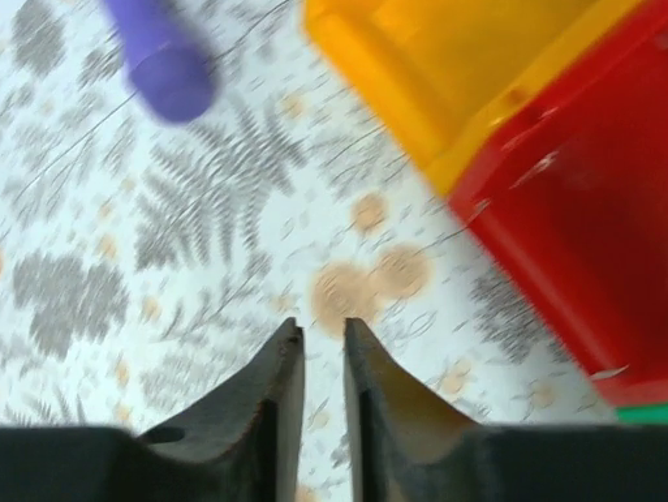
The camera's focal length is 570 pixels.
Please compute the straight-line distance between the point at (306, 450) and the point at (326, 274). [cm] ~11.6 centimeters
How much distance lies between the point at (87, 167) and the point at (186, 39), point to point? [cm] ~14.3 centimeters
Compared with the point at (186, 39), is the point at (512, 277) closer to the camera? yes
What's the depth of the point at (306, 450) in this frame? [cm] ~36.0 centimeters
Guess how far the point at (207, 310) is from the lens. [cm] ~38.3 centimeters
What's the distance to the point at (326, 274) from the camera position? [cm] ~34.2 centimeters
